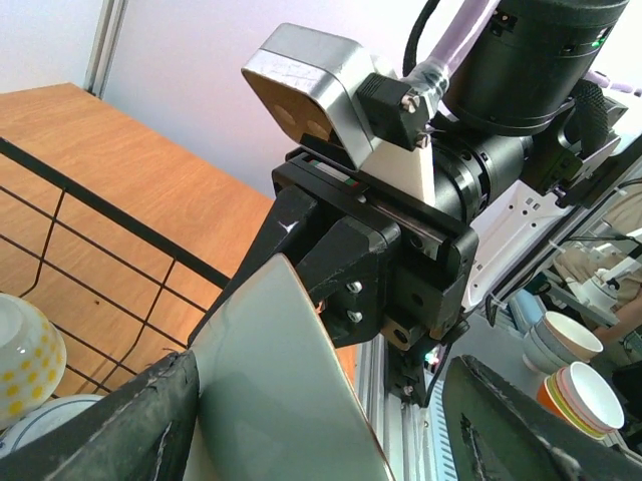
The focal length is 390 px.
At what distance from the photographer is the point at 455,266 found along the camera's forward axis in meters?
0.15

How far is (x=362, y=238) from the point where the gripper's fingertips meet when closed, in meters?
0.06

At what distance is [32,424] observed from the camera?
26.6cm

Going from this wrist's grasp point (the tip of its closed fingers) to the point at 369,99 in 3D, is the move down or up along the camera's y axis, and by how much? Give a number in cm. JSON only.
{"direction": "up", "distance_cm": 7.4}

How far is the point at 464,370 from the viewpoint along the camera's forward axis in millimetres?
82

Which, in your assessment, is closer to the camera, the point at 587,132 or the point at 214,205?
the point at 587,132

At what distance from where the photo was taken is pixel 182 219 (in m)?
0.63

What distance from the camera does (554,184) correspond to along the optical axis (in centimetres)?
23.5

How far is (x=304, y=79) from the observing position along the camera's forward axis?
113mm

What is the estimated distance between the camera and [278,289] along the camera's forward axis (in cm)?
9.6

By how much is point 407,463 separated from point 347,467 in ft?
1.60

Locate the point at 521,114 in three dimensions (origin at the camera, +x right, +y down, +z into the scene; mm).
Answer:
(89, -54, 171)

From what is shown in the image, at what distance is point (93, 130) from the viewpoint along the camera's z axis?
69.0 cm

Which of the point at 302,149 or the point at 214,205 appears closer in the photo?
the point at 302,149

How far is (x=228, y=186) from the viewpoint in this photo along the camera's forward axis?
2.562 ft

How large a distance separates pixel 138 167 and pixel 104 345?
1.207ft

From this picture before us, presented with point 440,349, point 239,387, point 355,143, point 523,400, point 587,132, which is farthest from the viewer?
point 440,349

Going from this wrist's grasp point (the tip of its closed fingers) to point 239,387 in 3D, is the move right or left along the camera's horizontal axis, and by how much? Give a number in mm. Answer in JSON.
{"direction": "left", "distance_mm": 19}

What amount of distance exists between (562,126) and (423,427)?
46.6 centimetres

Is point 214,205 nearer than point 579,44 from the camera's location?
No

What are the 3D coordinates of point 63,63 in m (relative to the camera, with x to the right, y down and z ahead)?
(-0.474, -0.325, 0.725)

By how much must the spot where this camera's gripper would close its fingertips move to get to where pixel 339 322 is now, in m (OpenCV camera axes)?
(0.009, 0.004, 0.082)

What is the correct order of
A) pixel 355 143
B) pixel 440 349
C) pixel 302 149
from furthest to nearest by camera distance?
pixel 440 349
pixel 302 149
pixel 355 143

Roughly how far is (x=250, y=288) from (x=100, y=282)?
0.43 metres

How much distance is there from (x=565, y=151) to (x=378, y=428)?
16.50 inches

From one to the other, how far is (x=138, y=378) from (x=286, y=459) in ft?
0.11

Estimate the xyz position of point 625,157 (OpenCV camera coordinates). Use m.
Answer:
(0.325, -0.084, 0.410)
